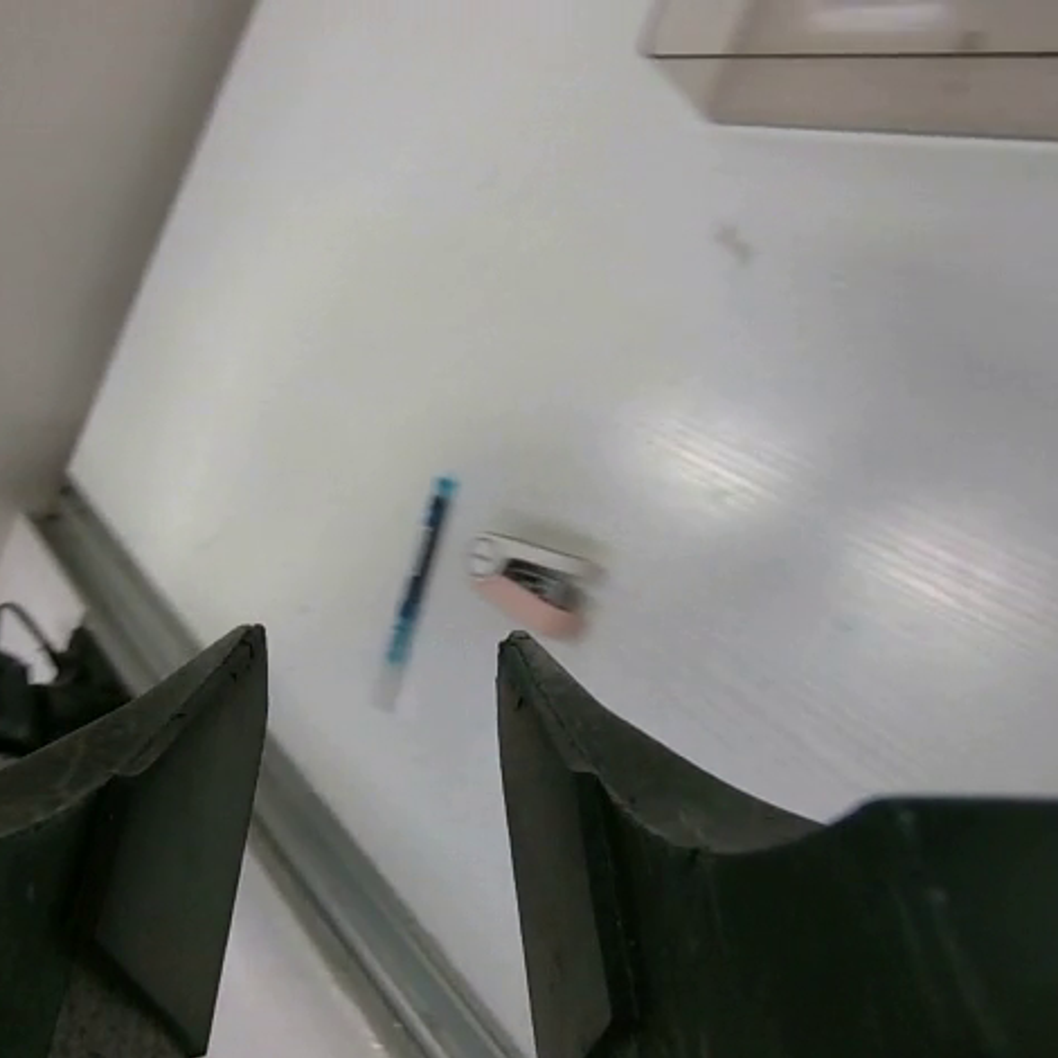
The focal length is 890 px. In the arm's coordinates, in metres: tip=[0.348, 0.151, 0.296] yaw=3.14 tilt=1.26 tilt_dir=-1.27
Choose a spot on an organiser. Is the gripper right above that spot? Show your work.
Organiser: pixel (890, 59)
Where the gripper would land: (874, 723)
Offset right in the image: about 0.046 m
Offset up in the image: about 0.280 m
Image right, in the arm's axes = (cos(yaw), sin(yaw)) = (cos(3.14), sin(3.14)) = (-1.000, 0.002)
Image up, in the arm's axes = (-sin(yaw), cos(yaw)) = (-0.002, -1.000)
Move = offset right * image right + offset up * image up = 0.046 * (-1.000, 0.002) + 0.280 * (-0.002, -1.000) = (-0.047, -0.280) m
Target = tip + move = (0.348, 0.151) + (-0.047, -0.280) = (0.301, -0.129) m
Length of the move = sqrt((-0.047)^2 + (-0.280)^2) = 0.284 m
Lined up (within 0.02 m)? 0.284 >= 0.02, so no
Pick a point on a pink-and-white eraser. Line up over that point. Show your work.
Pink-and-white eraser: pixel (532, 579)
Where the gripper would land: (874, 723)
Offset right in the image: about -0.147 m
Offset up in the image: about 0.076 m
Image right, in the arm's axes = (cos(yaw), sin(yaw)) = (cos(3.14), sin(3.14)) = (-1.000, 0.002)
Image up, in the arm's axes = (-sin(yaw), cos(yaw)) = (-0.002, -1.000)
Move = offset right * image right + offset up * image up = -0.147 * (-1.000, 0.002) + 0.076 * (-0.002, -1.000) = (0.147, -0.076) m
Target = tip + move = (0.348, 0.151) + (0.147, -0.076) = (0.495, 0.075) m
Length of the move = sqrt(0.147^2 + (-0.076)^2) = 0.165 m
Lined up to begin with (within 0.02 m)? 0.165 >= 0.02, so no
